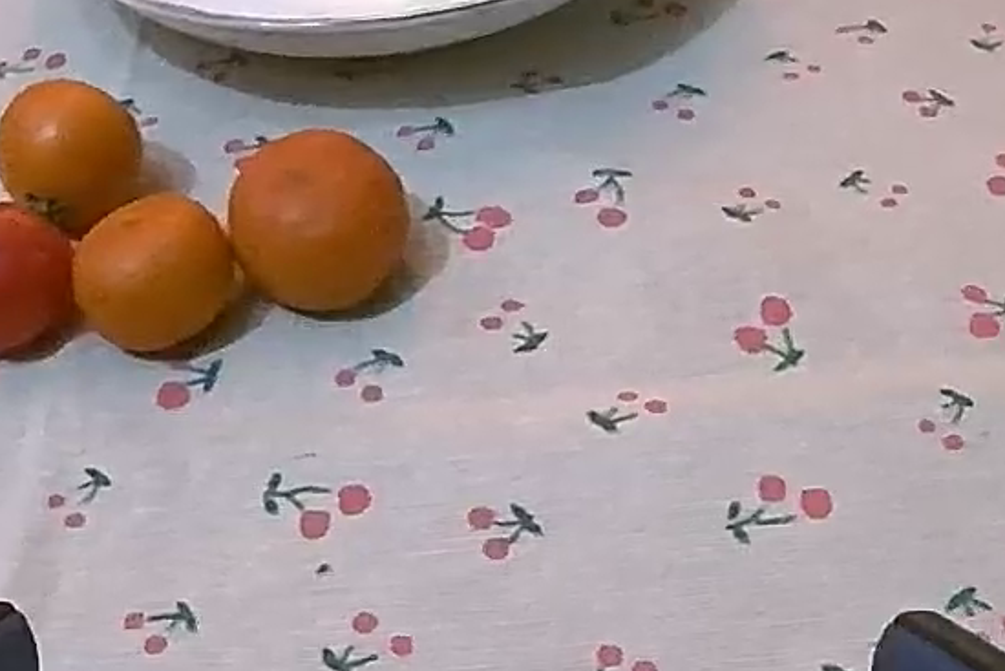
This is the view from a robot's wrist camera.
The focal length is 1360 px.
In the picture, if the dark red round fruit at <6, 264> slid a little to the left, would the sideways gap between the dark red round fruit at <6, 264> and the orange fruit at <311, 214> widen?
yes
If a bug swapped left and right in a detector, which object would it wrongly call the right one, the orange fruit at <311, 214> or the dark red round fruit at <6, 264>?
the dark red round fruit
